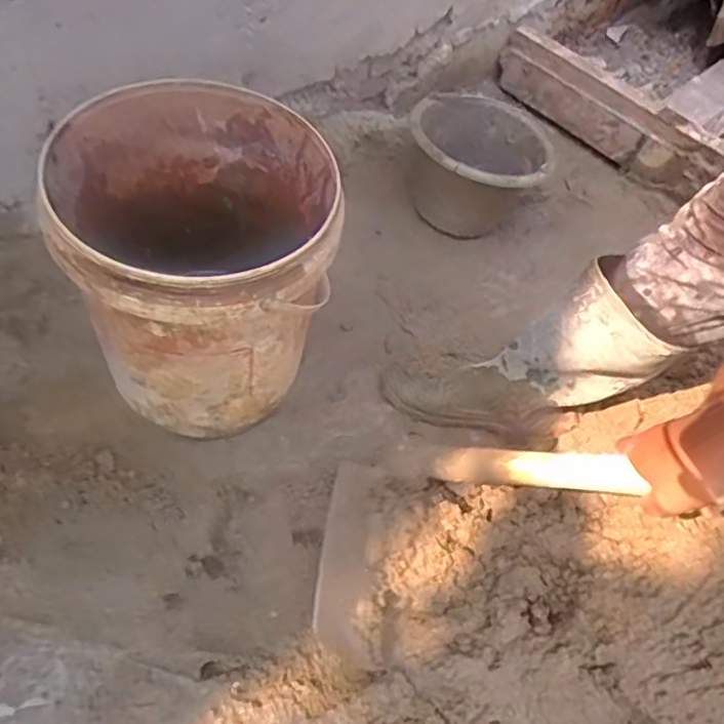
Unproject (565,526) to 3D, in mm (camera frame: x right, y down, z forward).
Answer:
(251, 203, 791)

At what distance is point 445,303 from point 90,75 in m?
0.622

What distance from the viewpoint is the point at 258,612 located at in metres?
0.791

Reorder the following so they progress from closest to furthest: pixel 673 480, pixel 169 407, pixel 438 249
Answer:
1. pixel 673 480
2. pixel 169 407
3. pixel 438 249

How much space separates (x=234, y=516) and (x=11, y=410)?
33.5cm

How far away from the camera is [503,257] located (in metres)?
1.165

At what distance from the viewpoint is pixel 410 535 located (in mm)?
791

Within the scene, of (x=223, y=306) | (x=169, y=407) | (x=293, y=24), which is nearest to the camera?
(x=223, y=306)

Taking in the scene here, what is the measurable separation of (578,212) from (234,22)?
28.04 inches

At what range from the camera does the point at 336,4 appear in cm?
100.5

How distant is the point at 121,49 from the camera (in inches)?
34.10

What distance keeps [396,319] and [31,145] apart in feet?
1.910

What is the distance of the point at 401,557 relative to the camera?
790 mm

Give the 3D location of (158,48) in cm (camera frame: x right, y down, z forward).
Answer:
(-28.4, -43.7, 89.4)

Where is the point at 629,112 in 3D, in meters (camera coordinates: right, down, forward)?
(0.517, -0.483, 1.239)

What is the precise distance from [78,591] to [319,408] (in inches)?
15.18

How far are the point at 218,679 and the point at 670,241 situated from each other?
2.242 ft

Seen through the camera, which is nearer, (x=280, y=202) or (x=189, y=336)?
(x=189, y=336)

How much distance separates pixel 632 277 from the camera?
0.685 meters

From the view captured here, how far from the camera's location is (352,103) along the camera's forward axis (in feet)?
3.902

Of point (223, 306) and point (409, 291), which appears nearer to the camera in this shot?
point (223, 306)

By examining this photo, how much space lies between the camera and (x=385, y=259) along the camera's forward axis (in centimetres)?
111.6
